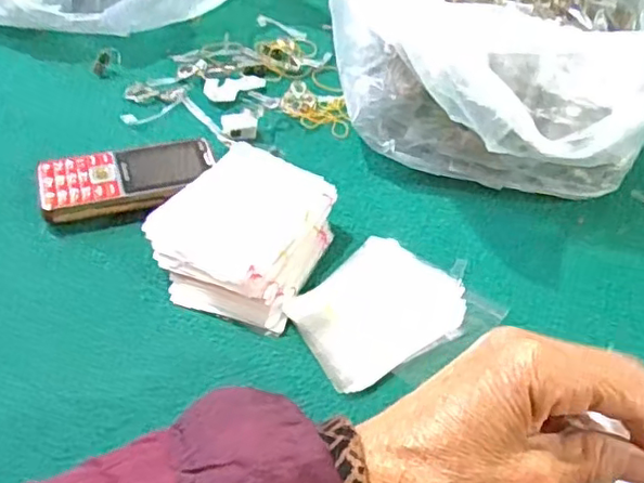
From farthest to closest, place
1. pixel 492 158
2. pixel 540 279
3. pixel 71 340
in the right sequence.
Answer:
1. pixel 492 158
2. pixel 540 279
3. pixel 71 340

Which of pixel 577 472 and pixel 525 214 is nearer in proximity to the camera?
pixel 577 472

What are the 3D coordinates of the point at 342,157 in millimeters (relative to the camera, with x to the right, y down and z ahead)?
(16, -69, 533)

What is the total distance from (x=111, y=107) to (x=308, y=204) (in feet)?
0.73

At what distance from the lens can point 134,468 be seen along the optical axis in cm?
25.9

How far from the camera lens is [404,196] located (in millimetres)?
505

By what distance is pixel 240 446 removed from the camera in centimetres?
24.8

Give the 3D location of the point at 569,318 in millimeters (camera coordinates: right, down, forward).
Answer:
(160, 50, 421)

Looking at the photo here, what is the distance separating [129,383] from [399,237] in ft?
0.69

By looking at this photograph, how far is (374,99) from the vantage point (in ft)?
1.60

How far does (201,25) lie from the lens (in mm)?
663

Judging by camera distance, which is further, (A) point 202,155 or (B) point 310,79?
(B) point 310,79

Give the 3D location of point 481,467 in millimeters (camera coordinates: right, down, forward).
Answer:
(58, 82, 237)

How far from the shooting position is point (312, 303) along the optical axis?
1.355 ft

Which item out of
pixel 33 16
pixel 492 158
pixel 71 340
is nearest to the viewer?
pixel 71 340

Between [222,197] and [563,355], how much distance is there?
250 millimetres

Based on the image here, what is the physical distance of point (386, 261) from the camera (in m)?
0.45

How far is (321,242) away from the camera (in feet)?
1.47

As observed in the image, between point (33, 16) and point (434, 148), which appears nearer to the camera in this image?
point (434, 148)

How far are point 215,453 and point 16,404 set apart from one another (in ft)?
0.55

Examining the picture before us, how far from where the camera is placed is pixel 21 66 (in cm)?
59.3

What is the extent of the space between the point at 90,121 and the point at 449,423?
1.362 feet

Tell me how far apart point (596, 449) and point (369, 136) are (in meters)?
0.30
